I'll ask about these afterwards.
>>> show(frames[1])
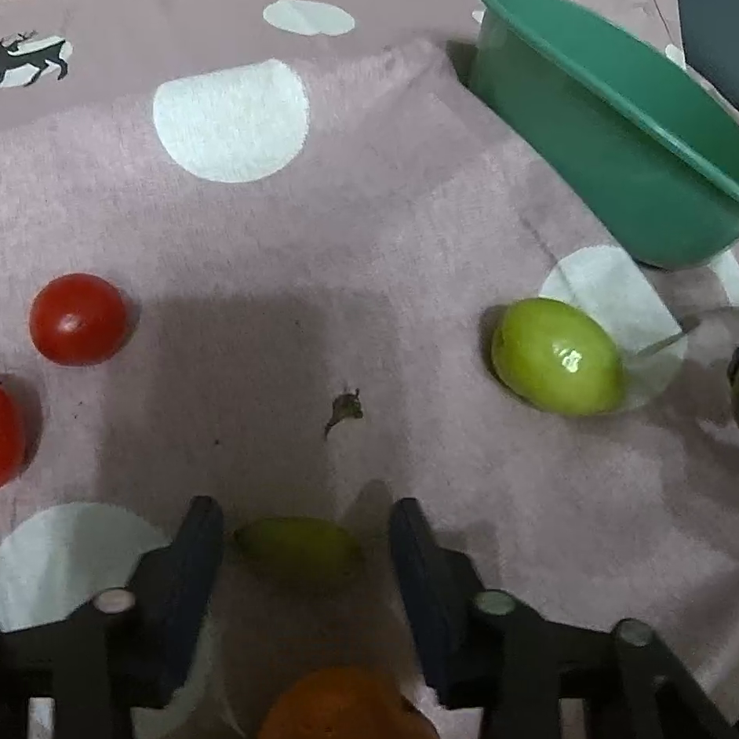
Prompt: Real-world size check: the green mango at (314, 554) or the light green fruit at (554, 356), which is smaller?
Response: the green mango

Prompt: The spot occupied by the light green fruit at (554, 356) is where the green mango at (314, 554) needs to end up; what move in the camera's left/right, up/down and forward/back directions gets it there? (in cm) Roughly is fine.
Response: 7 cm to the right; 5 cm up; 2 cm forward

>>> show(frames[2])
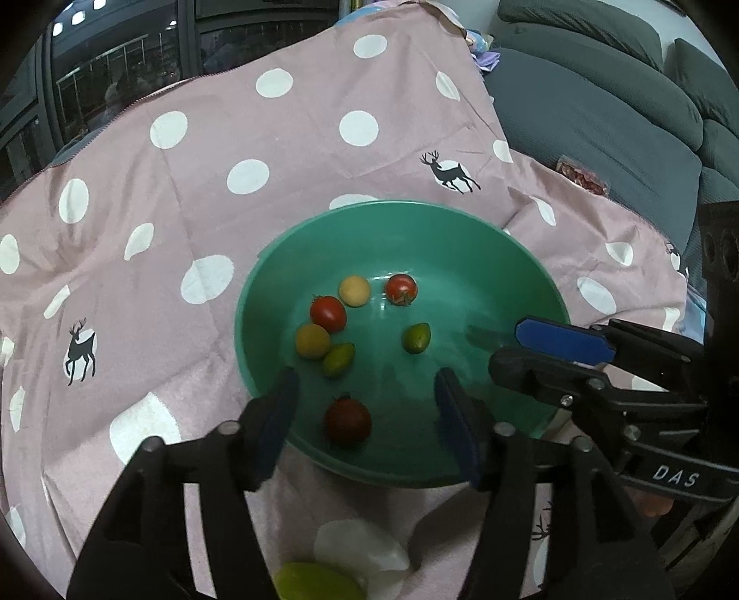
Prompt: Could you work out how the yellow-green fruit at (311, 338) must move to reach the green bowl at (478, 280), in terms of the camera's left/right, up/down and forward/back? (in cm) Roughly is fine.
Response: 14 cm to the right; 5 cm up; 3 cm forward

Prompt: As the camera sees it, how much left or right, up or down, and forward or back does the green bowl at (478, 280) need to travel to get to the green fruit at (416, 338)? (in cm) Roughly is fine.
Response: 6 cm to the left; 5 cm down; 2 cm back

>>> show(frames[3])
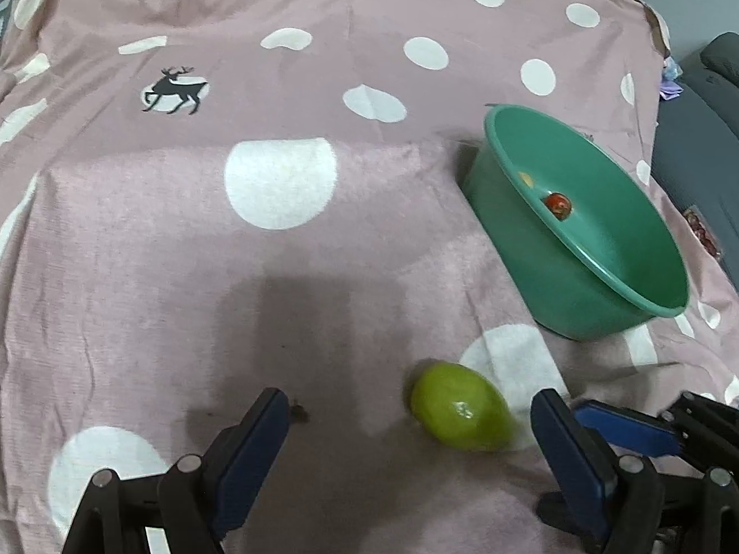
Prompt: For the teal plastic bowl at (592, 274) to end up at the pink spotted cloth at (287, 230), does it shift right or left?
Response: left

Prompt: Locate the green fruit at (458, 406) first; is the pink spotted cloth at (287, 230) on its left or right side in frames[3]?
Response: left

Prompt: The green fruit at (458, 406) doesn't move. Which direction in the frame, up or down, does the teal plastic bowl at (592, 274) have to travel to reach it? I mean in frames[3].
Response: down

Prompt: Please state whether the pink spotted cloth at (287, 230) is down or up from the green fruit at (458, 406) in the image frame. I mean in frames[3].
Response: up

